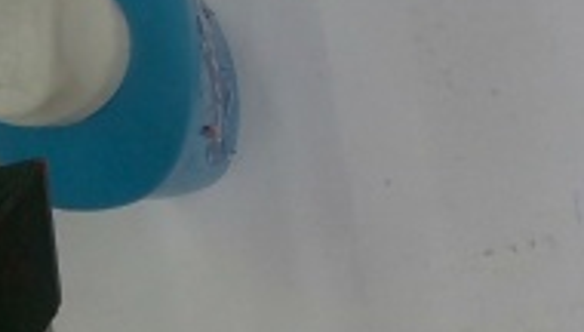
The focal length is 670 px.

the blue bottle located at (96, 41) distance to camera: 11.9 cm
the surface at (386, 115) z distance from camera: 31.0 cm
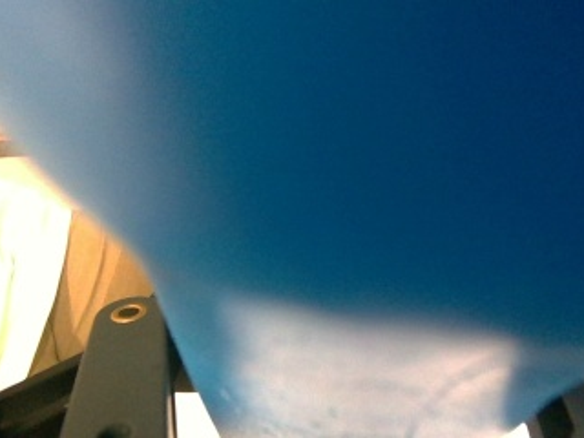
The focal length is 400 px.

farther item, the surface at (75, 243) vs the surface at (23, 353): The surface at (75, 243)
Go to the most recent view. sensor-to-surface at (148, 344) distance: 6.9 cm
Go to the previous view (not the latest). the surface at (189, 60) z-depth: 15.2 cm
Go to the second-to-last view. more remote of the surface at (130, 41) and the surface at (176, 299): The surface at (176, 299)
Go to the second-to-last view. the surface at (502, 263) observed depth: 31.2 cm
